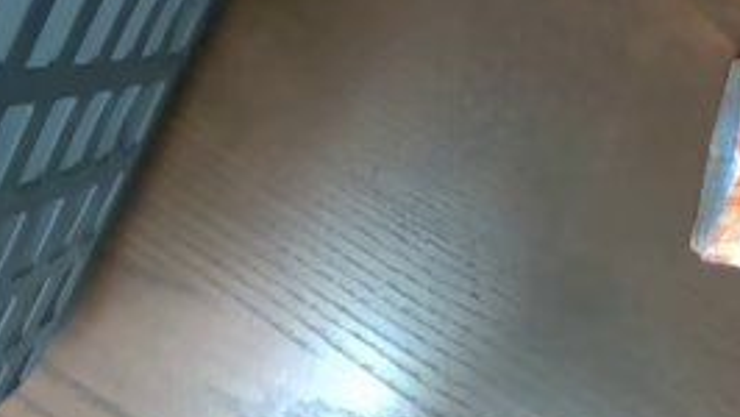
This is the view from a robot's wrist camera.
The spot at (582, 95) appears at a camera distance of 13.5 inches.
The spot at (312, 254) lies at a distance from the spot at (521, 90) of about 4.2 inches.
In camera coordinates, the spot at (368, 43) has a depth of 14.1 inches.
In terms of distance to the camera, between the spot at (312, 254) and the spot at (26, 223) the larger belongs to the spot at (312, 254).
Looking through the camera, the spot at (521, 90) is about 13.7 inches away.
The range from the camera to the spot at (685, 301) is 13.5 inches.
